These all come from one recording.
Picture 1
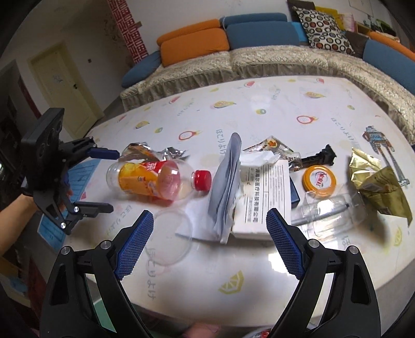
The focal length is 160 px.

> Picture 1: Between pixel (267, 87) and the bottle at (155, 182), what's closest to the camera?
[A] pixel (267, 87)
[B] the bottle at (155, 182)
B
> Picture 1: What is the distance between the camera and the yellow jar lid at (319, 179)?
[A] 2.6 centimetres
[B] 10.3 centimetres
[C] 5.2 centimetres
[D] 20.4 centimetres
D
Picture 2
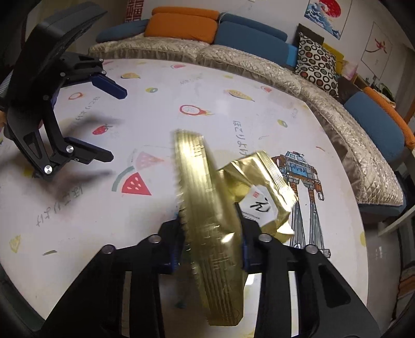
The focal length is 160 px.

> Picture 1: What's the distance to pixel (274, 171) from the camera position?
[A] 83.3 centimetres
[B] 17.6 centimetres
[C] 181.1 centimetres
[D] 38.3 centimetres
B
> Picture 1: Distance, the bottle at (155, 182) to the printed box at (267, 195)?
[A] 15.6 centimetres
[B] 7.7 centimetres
A
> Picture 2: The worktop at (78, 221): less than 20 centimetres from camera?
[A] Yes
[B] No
A
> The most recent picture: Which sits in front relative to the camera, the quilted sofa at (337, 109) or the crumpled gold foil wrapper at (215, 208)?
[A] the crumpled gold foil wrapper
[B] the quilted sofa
A
